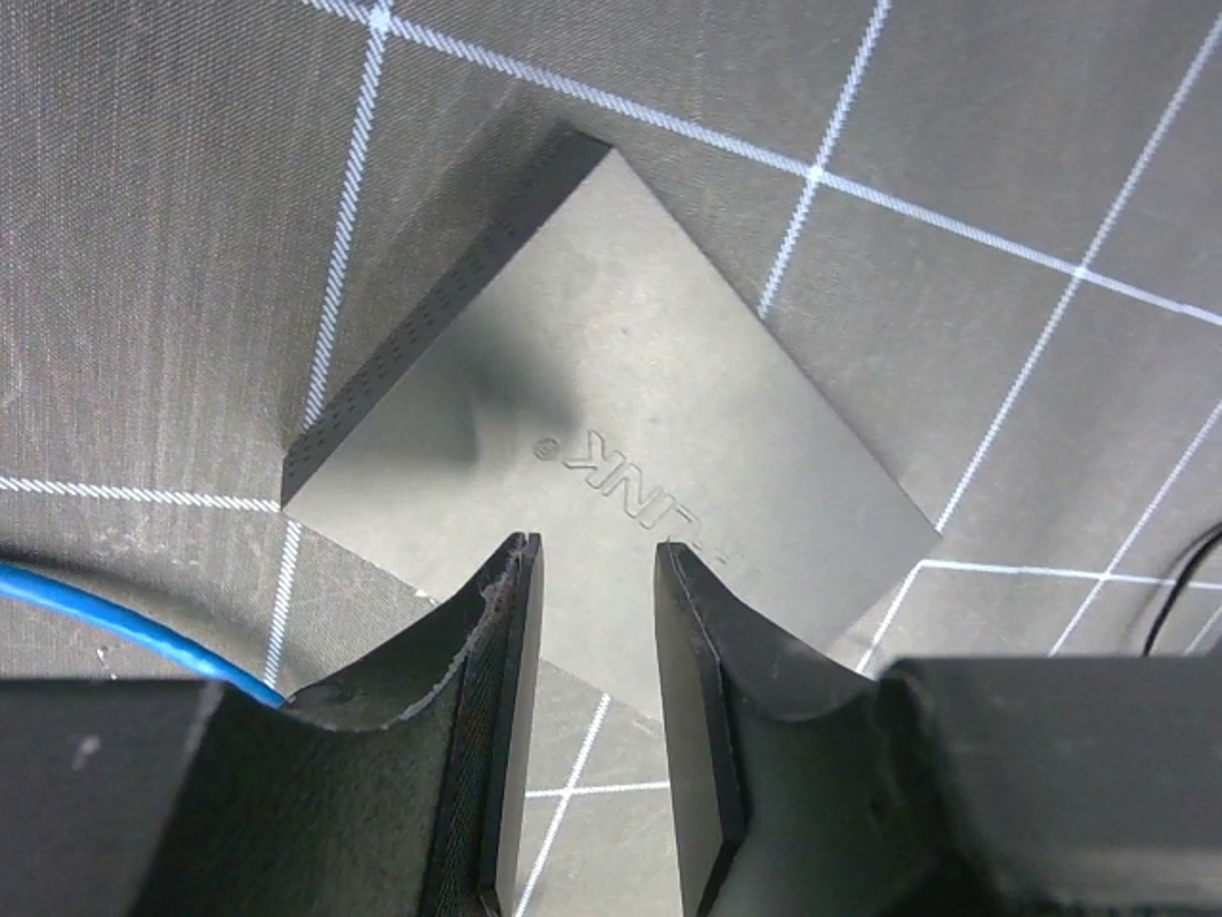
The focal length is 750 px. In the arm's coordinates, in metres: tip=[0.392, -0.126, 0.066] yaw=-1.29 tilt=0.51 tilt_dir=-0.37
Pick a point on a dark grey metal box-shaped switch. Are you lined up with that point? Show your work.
Dark grey metal box-shaped switch: at (583, 392)
Where the gripper would land: (556, 487)
Error right in the picture ≈ 0.007 m
Error up in the picture ≈ 0.023 m
Picture right, in the arm's axes = (cos(yaw), sin(yaw)) = (cos(-1.29), sin(-1.29)) = (0.277, -0.961)
Picture up, in the arm's axes = (-sin(yaw), cos(yaw)) = (0.961, 0.277)
Move = error right × picture right + error up × picture up = 0.007 × (0.277, -0.961) + 0.023 × (0.961, 0.277) = (0.024, 0.000) m
Goal = tip + move = (0.392, -0.126) + (0.024, 0.000) = (0.416, -0.126) m
Length of the move = √(0.024² + 0.000²) = 0.024 m
Lined up (within 0.02 m)? 0.024 ≥ 0.02, so no
